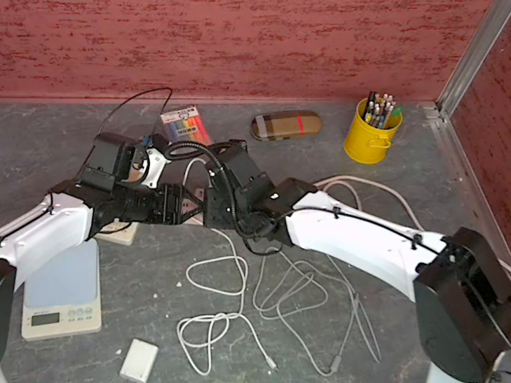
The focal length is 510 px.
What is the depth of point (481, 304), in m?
0.508
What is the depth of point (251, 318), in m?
0.898
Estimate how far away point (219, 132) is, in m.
1.170
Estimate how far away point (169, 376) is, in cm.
83.8
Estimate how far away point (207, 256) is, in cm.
97.7
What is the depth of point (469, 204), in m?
1.100
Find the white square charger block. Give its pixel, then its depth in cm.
(137, 365), 82.5 cm
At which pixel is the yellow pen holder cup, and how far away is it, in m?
(373, 123), 1.022 m
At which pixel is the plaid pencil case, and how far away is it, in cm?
(296, 124), 114.5 cm
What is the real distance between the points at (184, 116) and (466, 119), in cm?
67.2
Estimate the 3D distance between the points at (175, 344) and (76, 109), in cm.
61.1
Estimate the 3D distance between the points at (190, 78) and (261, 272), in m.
0.498
